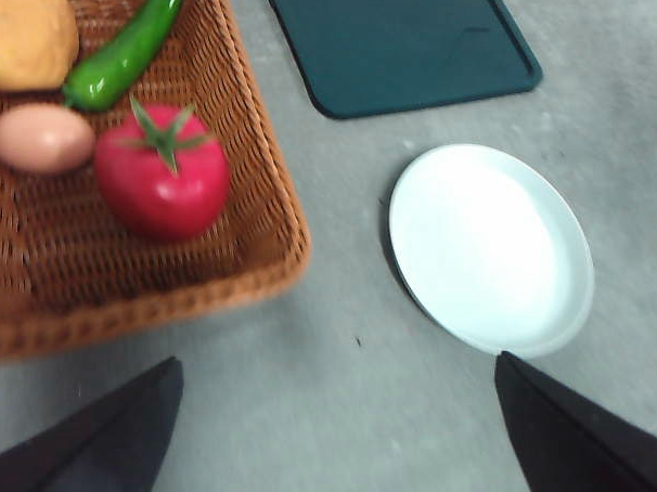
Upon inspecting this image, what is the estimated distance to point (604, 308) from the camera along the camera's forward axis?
43.5 cm

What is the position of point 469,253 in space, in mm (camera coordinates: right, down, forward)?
(120, 6, 414)

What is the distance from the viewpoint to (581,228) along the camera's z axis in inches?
18.35

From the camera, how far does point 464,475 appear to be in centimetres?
34.2

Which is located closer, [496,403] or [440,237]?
[496,403]

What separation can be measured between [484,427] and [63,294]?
301mm

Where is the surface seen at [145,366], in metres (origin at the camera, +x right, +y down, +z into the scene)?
(-0.115, 0.076, 0.315)

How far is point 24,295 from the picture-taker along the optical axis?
0.982ft

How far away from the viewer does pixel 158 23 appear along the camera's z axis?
1.218ft

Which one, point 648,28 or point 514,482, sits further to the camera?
point 648,28

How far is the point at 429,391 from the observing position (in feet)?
1.180

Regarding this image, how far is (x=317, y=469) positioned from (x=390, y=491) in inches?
2.06

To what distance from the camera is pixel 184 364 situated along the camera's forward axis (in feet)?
1.055

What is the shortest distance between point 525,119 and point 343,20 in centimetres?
20.9

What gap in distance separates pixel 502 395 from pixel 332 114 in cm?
35.0

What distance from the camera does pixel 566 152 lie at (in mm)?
502

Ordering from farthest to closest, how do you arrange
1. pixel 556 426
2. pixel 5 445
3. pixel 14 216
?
pixel 14 216, pixel 5 445, pixel 556 426

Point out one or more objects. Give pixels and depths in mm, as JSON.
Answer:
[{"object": "orange rounded fruit", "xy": [27, 35], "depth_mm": 312}, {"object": "green pepper", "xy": [127, 52], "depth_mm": 355}, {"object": "plate", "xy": [491, 249], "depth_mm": 422}, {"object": "wicker basket", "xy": [263, 168], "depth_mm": 327}, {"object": "pale pink egg-shaped fruit", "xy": [40, 137], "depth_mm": 305}, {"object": "tomato", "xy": [160, 184], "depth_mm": 280}]
